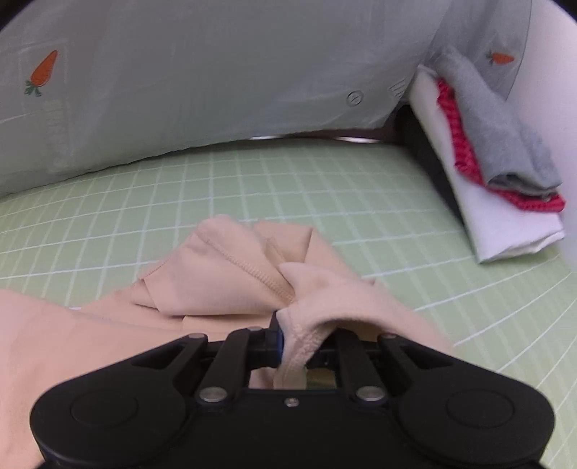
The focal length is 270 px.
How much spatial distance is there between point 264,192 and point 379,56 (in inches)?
11.11

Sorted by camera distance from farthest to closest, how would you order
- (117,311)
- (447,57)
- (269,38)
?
(447,57) > (269,38) > (117,311)

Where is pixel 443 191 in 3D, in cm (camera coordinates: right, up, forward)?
(24.4, 9.5, 38.0)

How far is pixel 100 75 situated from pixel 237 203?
0.832ft

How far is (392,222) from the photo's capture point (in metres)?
0.327

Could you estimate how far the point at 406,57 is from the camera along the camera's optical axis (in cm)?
32.8

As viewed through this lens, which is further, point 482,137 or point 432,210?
point 432,210

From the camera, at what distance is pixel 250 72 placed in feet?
0.984

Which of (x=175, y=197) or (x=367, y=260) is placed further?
(x=175, y=197)

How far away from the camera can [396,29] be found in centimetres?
28.4

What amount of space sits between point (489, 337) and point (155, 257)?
14.04 inches

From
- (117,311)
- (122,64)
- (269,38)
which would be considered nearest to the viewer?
(117,311)

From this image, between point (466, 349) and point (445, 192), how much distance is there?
0.262m

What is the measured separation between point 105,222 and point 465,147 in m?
0.475

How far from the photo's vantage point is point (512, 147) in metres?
0.244

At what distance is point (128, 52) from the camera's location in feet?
0.677

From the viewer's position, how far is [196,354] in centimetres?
7.6

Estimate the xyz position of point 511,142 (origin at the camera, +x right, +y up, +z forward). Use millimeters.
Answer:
(287, 142, 245)

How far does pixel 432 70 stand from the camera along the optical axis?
340 millimetres

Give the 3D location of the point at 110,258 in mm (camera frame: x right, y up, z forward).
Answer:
(-192, -9, 237)

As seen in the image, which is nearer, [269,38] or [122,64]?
[122,64]

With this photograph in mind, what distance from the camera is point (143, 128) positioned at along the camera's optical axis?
314mm

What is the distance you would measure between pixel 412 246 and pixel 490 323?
0.132 m
